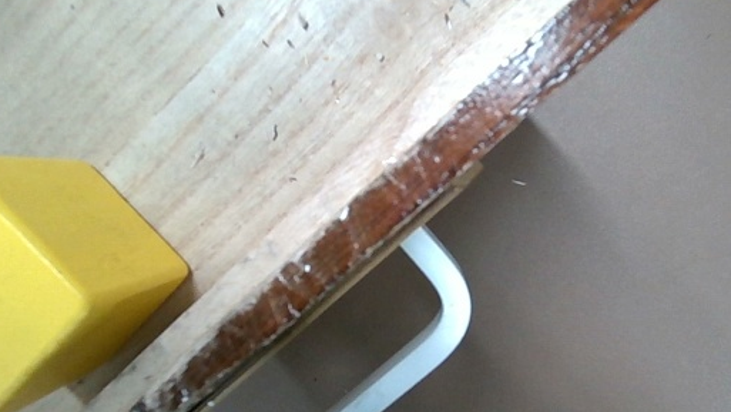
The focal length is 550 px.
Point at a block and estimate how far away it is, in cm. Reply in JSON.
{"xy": [36, 280], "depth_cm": 12.7}
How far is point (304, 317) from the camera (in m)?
0.11
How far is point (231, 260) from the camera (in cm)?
17.4
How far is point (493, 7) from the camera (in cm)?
15.4
